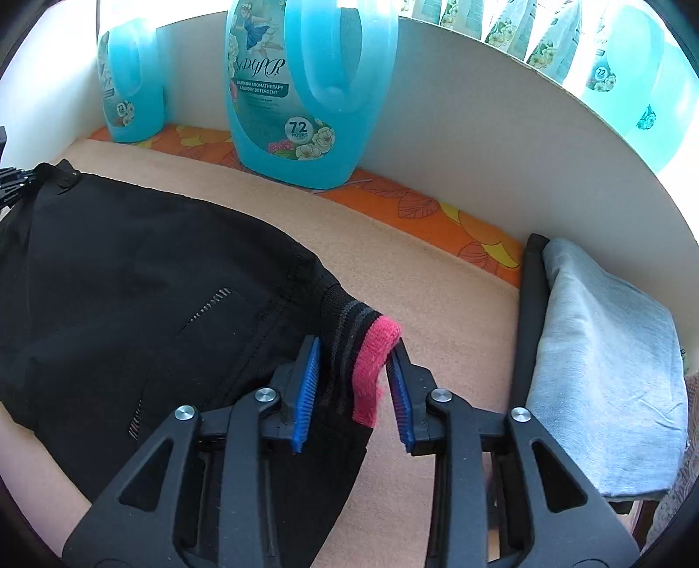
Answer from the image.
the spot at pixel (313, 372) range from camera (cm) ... 10
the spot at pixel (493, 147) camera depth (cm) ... 21
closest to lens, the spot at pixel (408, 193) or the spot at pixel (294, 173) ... spot at pixel (294, 173)
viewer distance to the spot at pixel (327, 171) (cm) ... 24
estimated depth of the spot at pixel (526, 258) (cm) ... 24
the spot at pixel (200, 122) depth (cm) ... 31
